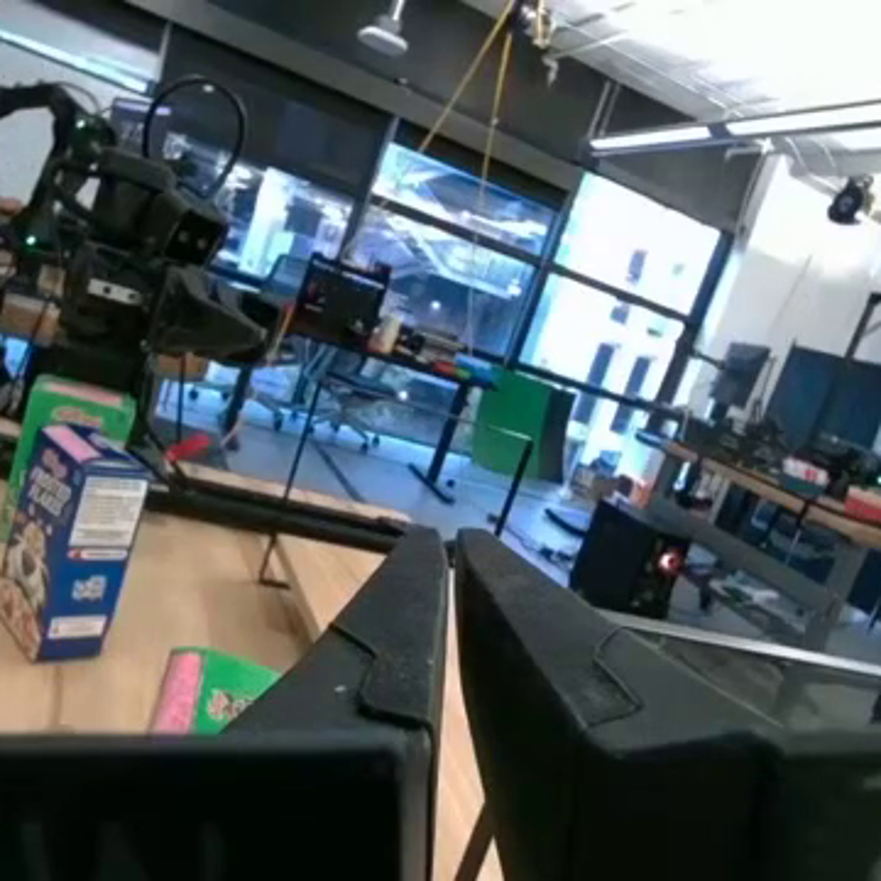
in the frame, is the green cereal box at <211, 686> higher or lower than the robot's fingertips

In the frame, the green cereal box at <211, 686> appears lower than the robot's fingertips.

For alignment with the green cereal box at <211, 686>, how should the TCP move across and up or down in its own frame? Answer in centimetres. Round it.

Move 7 cm left and 12 cm down.

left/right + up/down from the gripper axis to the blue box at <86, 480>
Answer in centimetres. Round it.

You'd move 16 cm left and 11 cm down.

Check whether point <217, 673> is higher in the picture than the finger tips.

No.

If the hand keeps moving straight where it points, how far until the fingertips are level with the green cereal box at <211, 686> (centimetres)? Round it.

About 13 cm.

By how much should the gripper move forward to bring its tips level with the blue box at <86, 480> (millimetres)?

About 267 mm, forward only.

